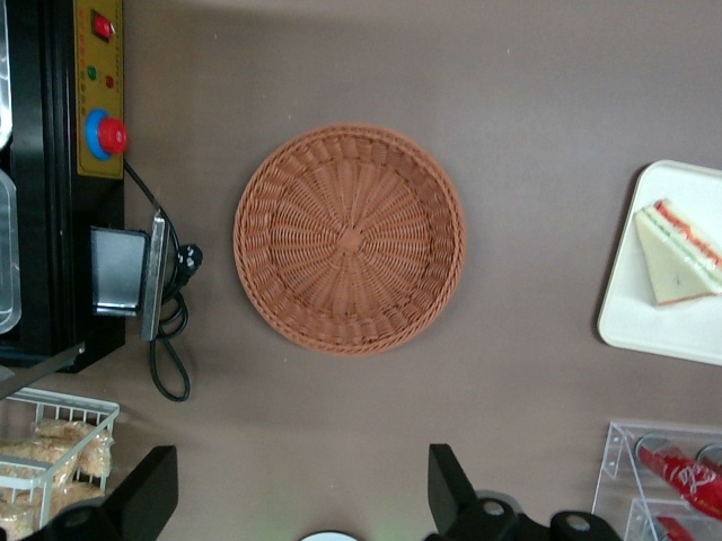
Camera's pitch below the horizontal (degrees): 81
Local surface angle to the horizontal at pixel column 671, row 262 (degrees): 88
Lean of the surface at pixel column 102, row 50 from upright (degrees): 0
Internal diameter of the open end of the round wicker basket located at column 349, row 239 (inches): 11
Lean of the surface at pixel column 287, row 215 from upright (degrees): 87
